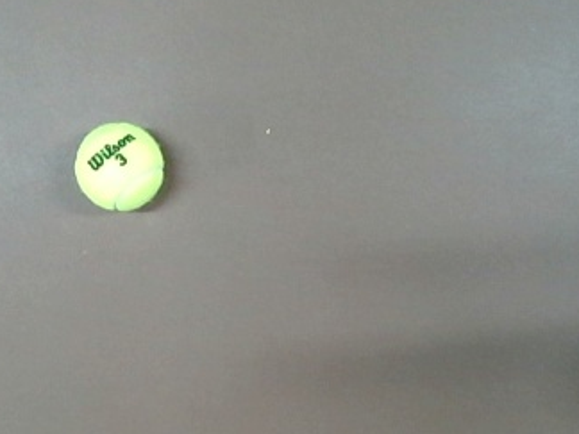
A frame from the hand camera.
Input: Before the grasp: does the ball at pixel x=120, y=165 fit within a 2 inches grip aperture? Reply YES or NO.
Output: NO.
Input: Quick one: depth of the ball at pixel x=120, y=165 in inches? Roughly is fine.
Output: ~20 inches.
